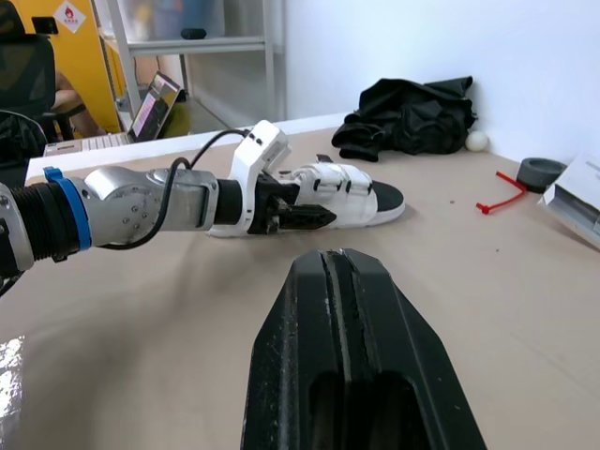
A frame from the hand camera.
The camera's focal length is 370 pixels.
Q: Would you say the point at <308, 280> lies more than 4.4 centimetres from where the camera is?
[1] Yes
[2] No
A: [1] Yes
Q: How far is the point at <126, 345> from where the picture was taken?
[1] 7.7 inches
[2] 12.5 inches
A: [2] 12.5 inches
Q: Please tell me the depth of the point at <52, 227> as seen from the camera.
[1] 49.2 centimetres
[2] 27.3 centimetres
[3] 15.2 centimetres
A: [2] 27.3 centimetres
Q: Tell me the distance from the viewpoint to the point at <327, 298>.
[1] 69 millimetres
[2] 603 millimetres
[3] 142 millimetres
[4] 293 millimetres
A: [1] 69 millimetres
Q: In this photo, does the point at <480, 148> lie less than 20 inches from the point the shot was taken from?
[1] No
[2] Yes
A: [1] No
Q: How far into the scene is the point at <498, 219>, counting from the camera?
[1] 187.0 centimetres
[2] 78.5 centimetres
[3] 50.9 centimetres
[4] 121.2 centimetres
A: [3] 50.9 centimetres
